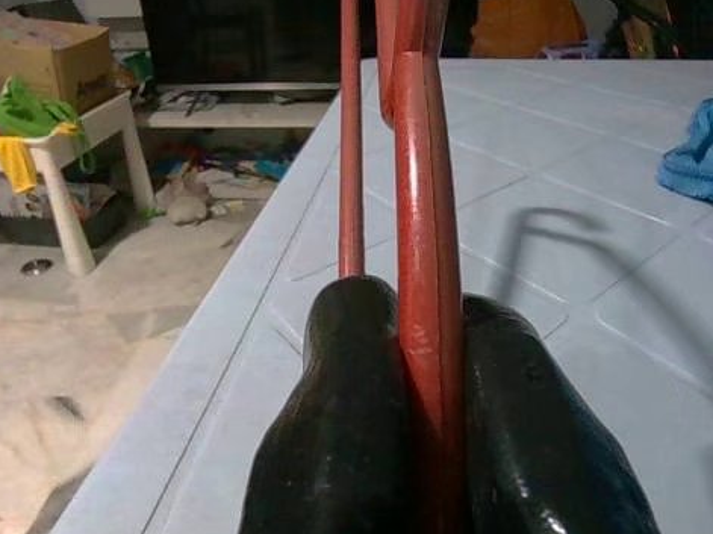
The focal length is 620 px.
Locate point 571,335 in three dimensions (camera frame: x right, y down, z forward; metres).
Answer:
(0.088, 0.028, 0.247)

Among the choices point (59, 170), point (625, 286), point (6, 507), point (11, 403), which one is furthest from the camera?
point (59, 170)

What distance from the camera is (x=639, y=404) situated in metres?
0.212

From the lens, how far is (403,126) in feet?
0.317

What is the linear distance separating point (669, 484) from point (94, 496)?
173mm

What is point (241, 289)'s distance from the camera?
28.9cm

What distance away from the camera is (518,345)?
72 mm

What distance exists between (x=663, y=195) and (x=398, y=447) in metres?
0.369

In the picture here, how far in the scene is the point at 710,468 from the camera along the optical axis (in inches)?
7.29

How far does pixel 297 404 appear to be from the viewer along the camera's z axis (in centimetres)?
6.6

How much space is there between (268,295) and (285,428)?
22.2cm

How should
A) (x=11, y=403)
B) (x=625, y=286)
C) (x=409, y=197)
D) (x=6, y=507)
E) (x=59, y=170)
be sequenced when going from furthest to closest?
(x=59, y=170)
(x=11, y=403)
(x=6, y=507)
(x=625, y=286)
(x=409, y=197)

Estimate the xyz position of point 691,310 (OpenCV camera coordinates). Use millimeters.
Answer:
(146, 19, 261)

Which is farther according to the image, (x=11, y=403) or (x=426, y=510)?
(x=11, y=403)

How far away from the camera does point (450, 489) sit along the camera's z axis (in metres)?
0.066

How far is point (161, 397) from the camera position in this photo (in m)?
0.225

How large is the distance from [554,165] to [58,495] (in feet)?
3.421

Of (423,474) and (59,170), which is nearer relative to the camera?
(423,474)

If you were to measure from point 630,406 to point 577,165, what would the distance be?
248 millimetres

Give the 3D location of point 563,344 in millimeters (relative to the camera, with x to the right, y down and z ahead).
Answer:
(83, 31, 243)

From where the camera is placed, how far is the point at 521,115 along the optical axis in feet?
1.756

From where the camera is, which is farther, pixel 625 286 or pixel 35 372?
pixel 35 372

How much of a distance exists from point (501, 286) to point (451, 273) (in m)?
0.210
